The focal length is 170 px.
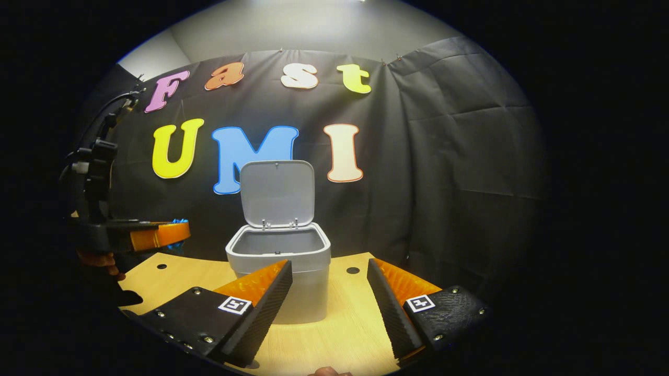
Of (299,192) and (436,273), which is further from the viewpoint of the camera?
(436,273)

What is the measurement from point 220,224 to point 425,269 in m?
1.018

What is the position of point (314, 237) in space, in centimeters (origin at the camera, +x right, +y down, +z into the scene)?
(-4.7, 13.9, 43.6)

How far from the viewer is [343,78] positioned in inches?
26.58

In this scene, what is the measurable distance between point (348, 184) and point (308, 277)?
522mm

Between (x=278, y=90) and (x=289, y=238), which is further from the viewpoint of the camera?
(x=278, y=90)

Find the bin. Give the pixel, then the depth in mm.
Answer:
(297, 284), 259 mm

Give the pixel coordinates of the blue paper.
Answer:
[175,246]

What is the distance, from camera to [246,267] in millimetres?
230

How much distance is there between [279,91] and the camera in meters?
0.593

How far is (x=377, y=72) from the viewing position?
0.726 metres

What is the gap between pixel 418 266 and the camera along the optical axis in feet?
2.400

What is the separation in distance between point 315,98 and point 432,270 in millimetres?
1121

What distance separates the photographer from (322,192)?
2.269 ft

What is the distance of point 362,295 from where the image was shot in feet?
1.474

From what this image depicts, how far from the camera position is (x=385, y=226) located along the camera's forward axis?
0.796 m

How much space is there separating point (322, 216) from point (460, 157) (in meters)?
0.688

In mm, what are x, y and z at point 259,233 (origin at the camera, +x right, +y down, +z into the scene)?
(-198, 129, 412)

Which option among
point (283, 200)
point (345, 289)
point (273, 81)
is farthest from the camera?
point (273, 81)
